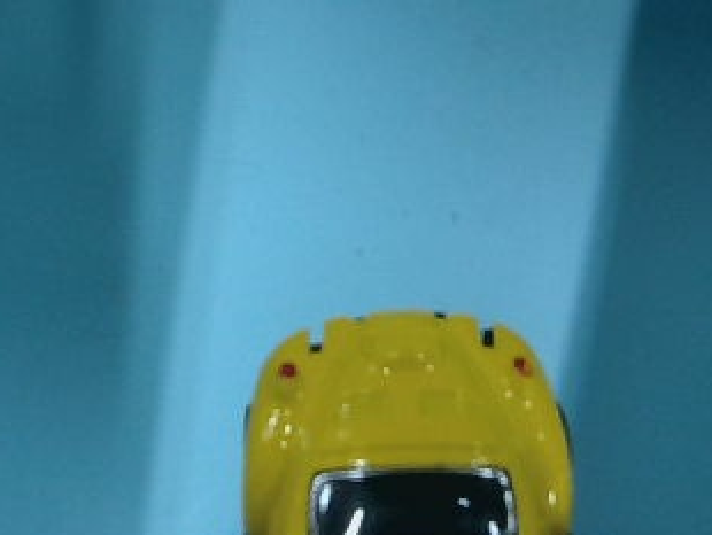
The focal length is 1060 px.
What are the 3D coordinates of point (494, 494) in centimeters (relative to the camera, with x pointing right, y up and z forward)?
(1.8, -2.9, 14.0)

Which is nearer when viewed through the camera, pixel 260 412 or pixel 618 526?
pixel 260 412

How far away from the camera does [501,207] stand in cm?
26.2

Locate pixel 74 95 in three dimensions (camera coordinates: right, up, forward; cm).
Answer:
(-6.7, 4.1, 24.9)

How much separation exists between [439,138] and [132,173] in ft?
0.25

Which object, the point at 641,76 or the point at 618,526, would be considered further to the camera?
the point at 618,526

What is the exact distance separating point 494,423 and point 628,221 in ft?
0.43

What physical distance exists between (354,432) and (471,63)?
136mm

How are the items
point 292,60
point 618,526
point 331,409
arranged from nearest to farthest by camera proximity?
point 331,409
point 292,60
point 618,526

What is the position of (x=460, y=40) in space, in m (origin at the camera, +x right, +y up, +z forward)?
(0.025, 0.055, 0.253)

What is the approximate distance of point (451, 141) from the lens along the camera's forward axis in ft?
0.85

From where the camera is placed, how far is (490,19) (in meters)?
0.25

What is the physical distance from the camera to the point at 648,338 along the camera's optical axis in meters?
0.27

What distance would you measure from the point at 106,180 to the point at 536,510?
5.87 inches

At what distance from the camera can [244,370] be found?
26.6cm

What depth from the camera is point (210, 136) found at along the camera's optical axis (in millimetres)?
254

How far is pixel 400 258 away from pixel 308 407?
0.12 meters

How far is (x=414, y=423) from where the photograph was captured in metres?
0.14

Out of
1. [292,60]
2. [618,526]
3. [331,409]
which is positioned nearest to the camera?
[331,409]

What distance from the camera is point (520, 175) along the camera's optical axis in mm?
261

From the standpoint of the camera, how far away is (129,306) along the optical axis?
10.27 inches

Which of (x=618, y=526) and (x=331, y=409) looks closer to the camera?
(x=331, y=409)

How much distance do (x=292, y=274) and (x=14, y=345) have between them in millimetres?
70
